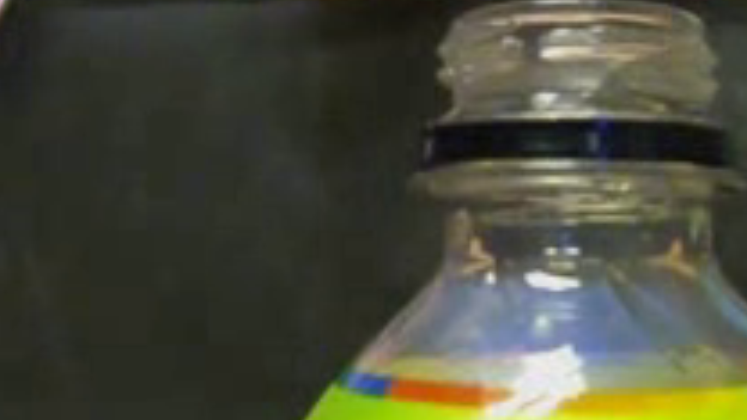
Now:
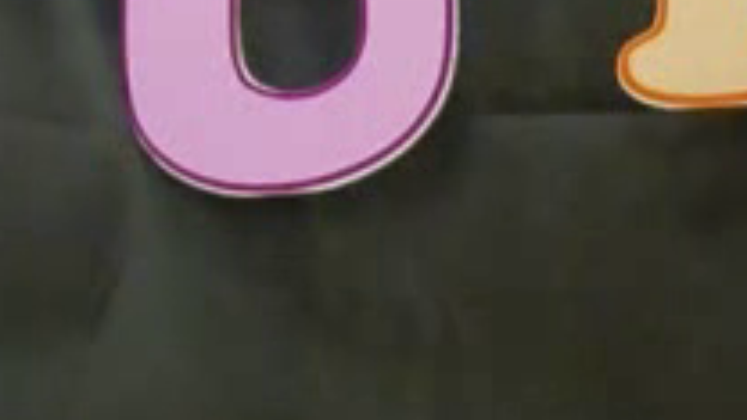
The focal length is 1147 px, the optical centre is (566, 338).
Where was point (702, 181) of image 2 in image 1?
[326, 87]
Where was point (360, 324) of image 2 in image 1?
out of view
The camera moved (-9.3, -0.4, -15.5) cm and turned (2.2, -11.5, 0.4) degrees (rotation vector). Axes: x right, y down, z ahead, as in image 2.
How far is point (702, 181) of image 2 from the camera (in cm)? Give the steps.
In image 1: (326, 87)
Lens distortion: too large to triangulate
Depth ≈ 68.5 cm
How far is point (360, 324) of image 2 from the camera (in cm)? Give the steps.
In image 1: out of view, so can't triangulate
Depth ≈ 70.7 cm
